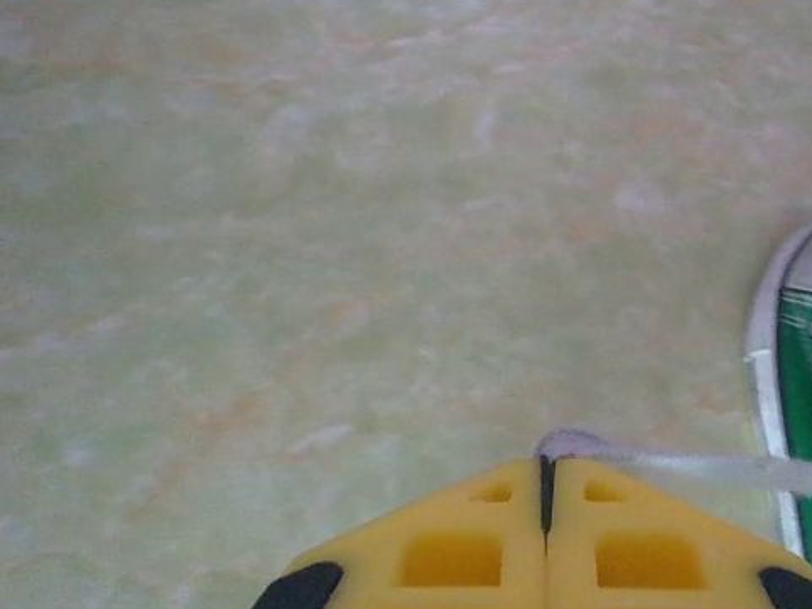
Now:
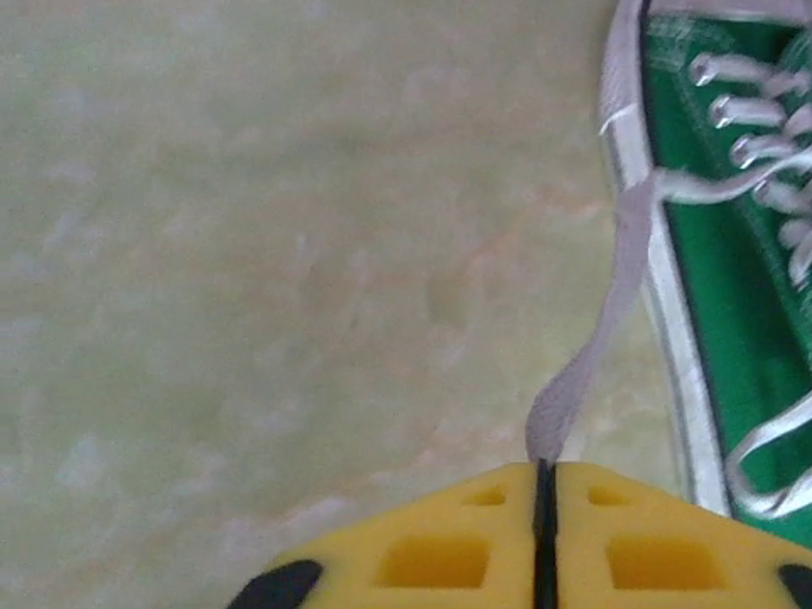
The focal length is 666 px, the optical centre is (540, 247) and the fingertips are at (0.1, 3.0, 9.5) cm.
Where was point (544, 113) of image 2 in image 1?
[706, 343]
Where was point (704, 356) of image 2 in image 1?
[805, 535]
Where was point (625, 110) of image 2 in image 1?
[762, 351]
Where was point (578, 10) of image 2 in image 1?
[736, 274]
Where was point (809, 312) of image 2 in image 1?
out of view
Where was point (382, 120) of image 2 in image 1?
[601, 339]
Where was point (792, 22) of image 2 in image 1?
out of view
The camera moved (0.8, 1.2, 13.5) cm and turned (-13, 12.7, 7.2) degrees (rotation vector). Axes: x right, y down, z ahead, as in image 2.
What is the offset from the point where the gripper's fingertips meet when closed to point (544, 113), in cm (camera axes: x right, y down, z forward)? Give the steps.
In image 1: (706, 343)
Lens distortion: small
Without the rotation = (706, 343) rotated by (13, -12.7, -7.2) degrees = (555, 179)
Parallax in y = 179 − 113 = 66 px
Pixels from centre = 179 − 247 = -68 px
Depth = (focal length × move down − pixels from centre × move ahead) ÷ parallax = (666 × 1.2 − (-68) × 13.5) ÷ 66 = (799.2 − (-918)) ÷ 66 = 1717.2 ÷ 66 = 26.0 cm
Right of the camera = (x − centre x) × depth ÷ focal length = (544 − 540) × 26.0 ÷ 666 = 0.2 cm
Down from the camera = (y − centre y) × depth ÷ focal length = (113 − 247) × 26.0 ÷ 666 = -5.2 cm
Offset = (right, down, depth) − fingertips = (0.2, -5.2, 26.0) − (0.1, 3.0, 9.5) = (0.1, -8.2, 16.5) cm
Between the fingers? no
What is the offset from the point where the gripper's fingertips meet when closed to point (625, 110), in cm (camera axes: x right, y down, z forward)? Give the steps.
In image 1: (762, 351)
Lens distortion: small
Without the rotation = (762, 351) rotated by (13, -12.7, -7.2) degrees = (607, 179)
Parallax in y = 179 − 110 = 69 px
Pixels from centre = 179 − 247 = -68 px
Depth = (focal length × move down − pixels from centre × move ahead) ÷ parallax = (666 × 1.2 − (-68) × 13.5) ÷ 69 = (799.2 − (-918)) ÷ 69 = 1717.2 ÷ 69 = 24.9 cm
Right of the camera = (x − centre x) × depth ÷ focal length = (625 − 540) × 24.9 ÷ 666 = 3.2 cm
Down from the camera = (y − centre y) × depth ÷ focal length = (110 − 247) × 24.9 ÷ 666 = -5.1 cm
Offset = (right, down, depth) − fingertips = (3.2, -5.1, 24.9) − (0.1, 3.0, 9.5) = (3.1, -8.1, 15.4) cm
Between the fingers? no
